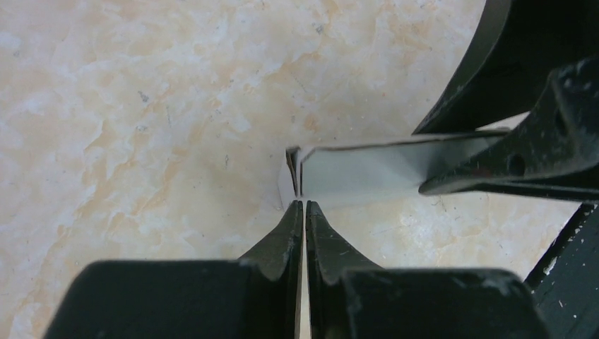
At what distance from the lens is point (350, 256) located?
8.3 cm

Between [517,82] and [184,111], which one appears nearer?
[517,82]

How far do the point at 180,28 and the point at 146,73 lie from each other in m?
0.05

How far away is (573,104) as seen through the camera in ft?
0.22

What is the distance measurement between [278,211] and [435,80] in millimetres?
177

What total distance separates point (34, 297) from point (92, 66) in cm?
16.8

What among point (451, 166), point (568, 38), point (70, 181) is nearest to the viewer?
point (568, 38)

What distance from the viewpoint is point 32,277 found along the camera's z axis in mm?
200

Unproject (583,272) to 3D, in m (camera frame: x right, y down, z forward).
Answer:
(0.226, 0.084, 0.245)

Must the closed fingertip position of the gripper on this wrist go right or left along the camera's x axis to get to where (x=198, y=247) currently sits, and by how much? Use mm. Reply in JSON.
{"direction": "left", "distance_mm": 75}

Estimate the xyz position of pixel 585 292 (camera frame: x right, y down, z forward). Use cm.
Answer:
(22.5, 9.8, 24.2)

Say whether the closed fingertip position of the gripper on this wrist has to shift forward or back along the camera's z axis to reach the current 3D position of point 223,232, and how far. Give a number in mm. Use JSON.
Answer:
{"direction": "forward", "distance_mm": 71}

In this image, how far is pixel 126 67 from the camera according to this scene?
235 millimetres

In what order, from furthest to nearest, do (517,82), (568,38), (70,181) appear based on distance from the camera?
(70,181) → (517,82) → (568,38)

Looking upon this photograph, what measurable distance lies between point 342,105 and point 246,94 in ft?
0.26

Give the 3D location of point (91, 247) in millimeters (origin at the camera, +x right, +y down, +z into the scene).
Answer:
(-146, 54, 207)

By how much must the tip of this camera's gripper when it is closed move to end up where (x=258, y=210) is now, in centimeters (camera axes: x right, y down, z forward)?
(-3.4, 1.1, 7.7)

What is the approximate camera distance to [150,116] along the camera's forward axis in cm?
23.0

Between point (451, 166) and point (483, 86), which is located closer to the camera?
point (483, 86)

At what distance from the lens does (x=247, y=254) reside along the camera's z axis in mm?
85

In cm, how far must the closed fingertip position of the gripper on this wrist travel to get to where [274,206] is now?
8.3

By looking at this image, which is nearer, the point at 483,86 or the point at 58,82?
the point at 483,86

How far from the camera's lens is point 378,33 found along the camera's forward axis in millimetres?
269

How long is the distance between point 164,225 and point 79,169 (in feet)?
0.24

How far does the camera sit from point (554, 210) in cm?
25.6

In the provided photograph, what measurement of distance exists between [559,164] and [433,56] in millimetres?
220

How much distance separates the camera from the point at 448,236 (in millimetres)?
240
